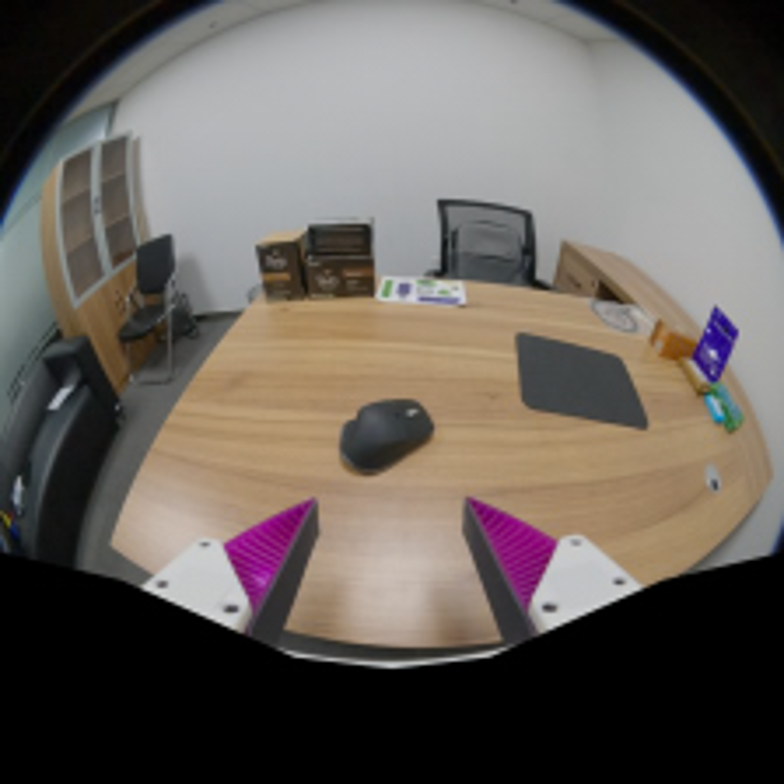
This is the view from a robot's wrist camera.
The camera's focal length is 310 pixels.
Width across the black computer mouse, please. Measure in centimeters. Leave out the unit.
7.2
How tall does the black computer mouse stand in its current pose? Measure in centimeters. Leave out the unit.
4.6
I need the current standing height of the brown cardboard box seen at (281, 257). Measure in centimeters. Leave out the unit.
14.8
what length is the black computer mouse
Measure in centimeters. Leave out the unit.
10.4
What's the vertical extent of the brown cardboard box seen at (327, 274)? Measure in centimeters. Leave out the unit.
9.0
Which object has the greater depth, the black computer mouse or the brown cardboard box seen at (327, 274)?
brown cardboard box
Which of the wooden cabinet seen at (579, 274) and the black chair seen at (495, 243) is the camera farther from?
wooden cabinet
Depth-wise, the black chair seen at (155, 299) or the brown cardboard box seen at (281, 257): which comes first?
brown cardboard box
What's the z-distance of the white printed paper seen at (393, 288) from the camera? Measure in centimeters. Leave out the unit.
69.2
